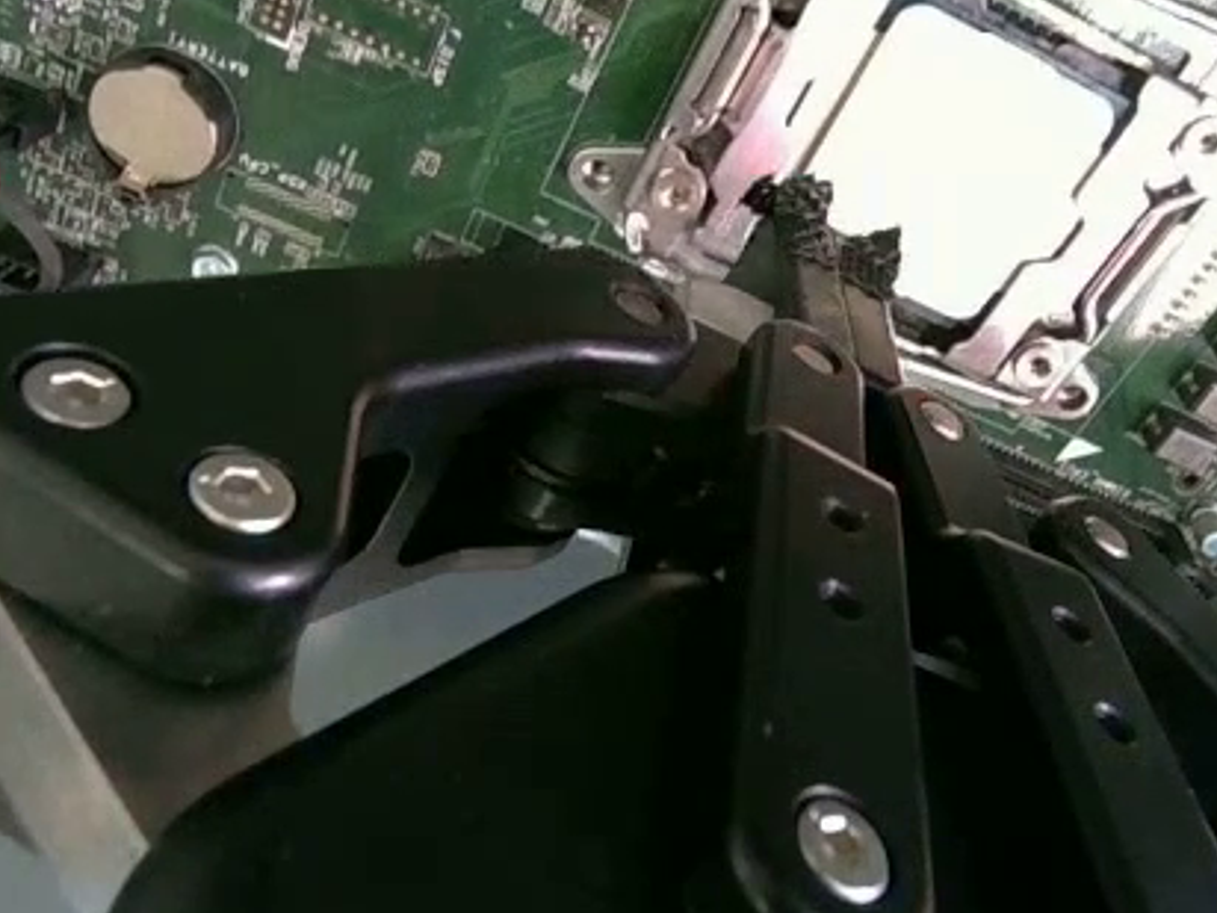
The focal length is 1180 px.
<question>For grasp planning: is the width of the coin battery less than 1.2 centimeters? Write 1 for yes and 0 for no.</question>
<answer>0</answer>
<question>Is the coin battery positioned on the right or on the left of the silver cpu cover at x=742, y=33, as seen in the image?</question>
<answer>left</answer>
